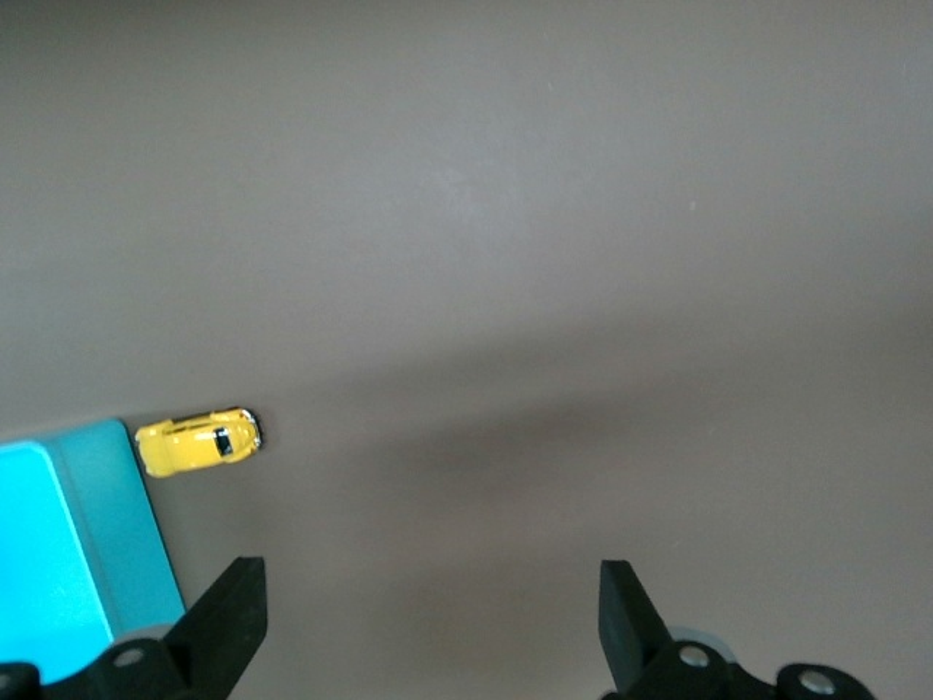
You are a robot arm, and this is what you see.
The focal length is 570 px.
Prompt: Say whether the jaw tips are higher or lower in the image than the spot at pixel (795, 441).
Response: Lower

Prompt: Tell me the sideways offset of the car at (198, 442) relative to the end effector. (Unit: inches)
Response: 8.9 to the left

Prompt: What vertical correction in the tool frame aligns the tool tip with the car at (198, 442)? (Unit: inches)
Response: 1.6 down

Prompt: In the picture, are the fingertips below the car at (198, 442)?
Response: Yes

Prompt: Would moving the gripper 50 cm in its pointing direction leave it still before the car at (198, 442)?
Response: No

